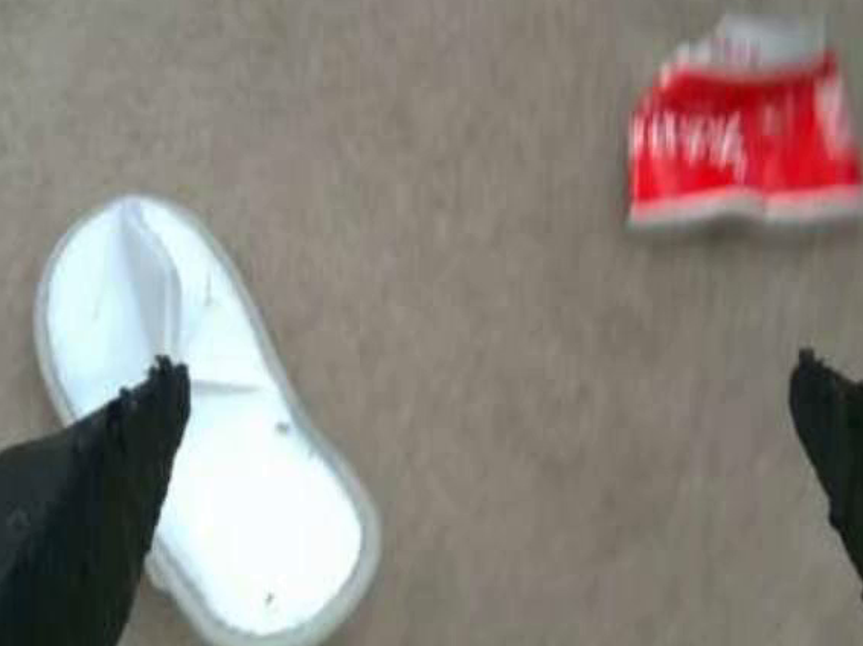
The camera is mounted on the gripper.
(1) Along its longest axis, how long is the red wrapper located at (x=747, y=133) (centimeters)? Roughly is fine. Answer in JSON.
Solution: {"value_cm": 14}
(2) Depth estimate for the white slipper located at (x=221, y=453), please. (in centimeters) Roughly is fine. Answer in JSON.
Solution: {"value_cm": 35}
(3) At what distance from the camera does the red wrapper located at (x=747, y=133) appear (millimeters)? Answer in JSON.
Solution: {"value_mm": 468}
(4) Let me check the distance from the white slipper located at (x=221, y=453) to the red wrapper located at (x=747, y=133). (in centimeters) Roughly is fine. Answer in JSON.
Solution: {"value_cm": 35}
